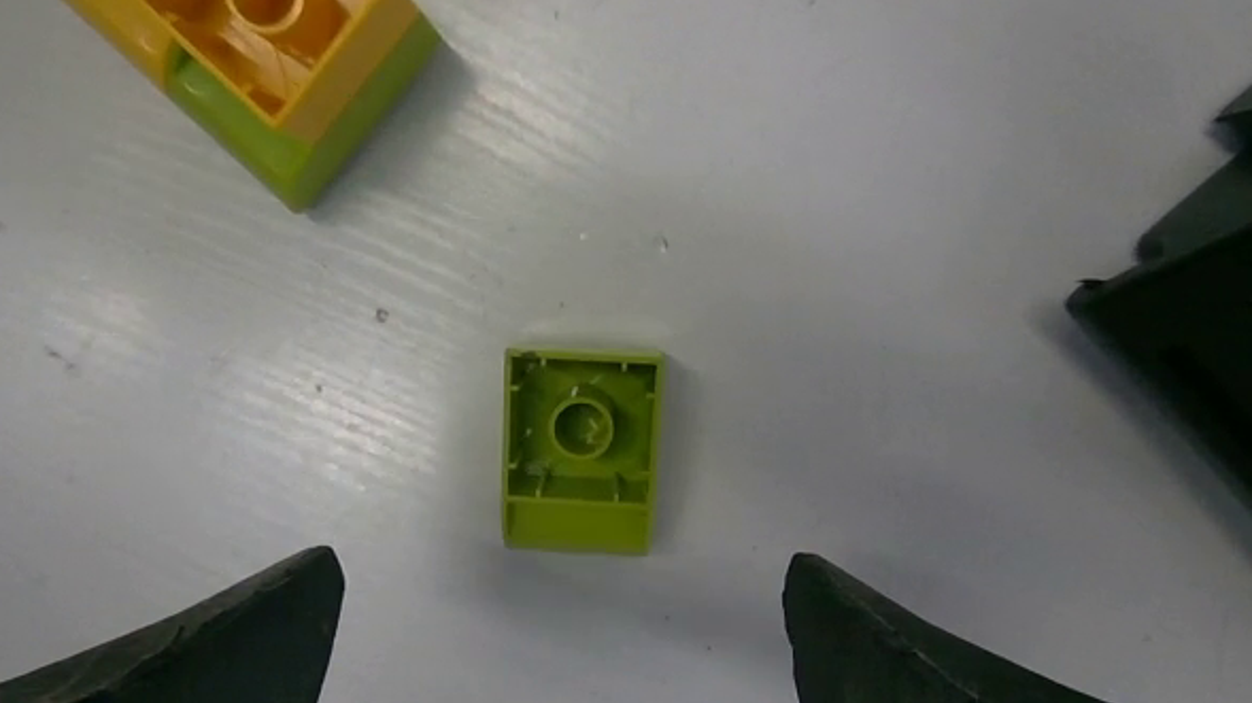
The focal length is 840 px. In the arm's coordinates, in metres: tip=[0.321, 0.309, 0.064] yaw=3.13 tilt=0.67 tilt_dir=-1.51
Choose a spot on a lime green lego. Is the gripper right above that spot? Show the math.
Lime green lego: at (583, 408)
Where the gripper would land: (573, 524)
Error right in the picture ≈ 0.003 m
Error up in the picture ≈ 0.025 m
Picture right, in the arm's axes = (cos(yaw), sin(yaw)) = (cos(3.13), sin(3.13)) = (-1.000, 0.012)
Picture up, in the arm's axes = (-sin(yaw), cos(yaw)) = (-0.012, -1.000)
Move = error right × picture right + error up × picture up = 0.003 × (-1.000, 0.012) + 0.025 × (-0.012, -1.000) = (-0.003, -0.025) m
Target = tip + move = (0.321, 0.309) + (-0.003, -0.025) = (0.318, 0.284) m
Length of the move = √((-0.003)² + (-0.025)²) = 0.025 m
Lined up (within 0.02 m)? 0.025 ≥ 0.02, so no
